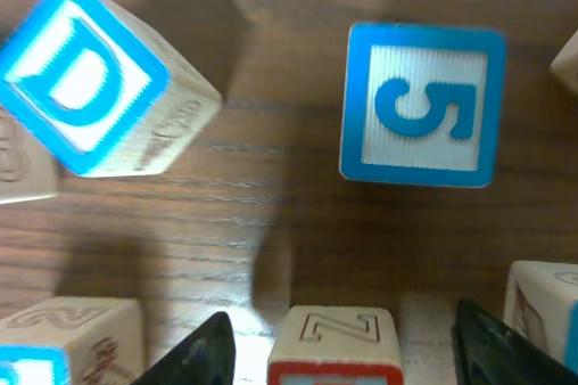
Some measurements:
**Question:** need width of the blue-bordered cube located at [423, 87]
Use a full sentence.
**Answer:** Measured across, the blue-bordered cube located at [423, 87] comes to 1.2 inches.

**Question:** If I drew a straight line from the block located at [88, 74] to the blue-bordered cube located at [423, 87], how long would it be? Use a full sentence.
**Answer:** The 3D distance between the block located at [88, 74] and the blue-bordered cube located at [423, 87] comes to 2.7 inches.

